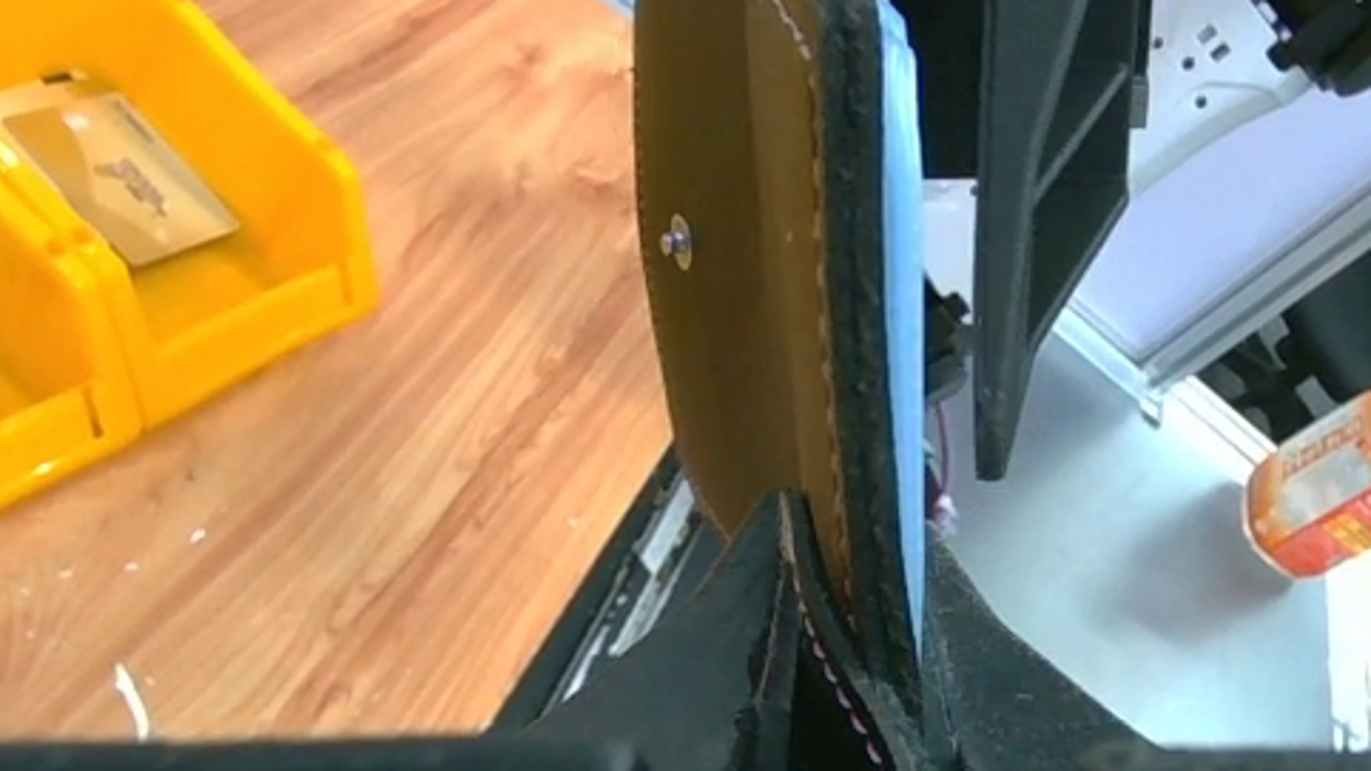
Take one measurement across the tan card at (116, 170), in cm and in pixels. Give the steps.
True size ≈ 9.7 cm
Opposite edges: (34, 84), (191, 248)
Apparent size = √((191 - 34)² + (248 - 84)²) = 227 px
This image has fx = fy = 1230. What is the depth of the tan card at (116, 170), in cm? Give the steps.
Depth = focal length × true size / apparent size = 1230 × 9.7 / 227 = 52.6 cm
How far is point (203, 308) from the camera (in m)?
0.53
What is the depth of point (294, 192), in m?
0.53
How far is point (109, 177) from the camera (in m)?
0.52
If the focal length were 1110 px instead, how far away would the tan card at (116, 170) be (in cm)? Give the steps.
Depth = focal length × true size / apparent size = 1110 × 9.7 / 227 = 47.4 cm
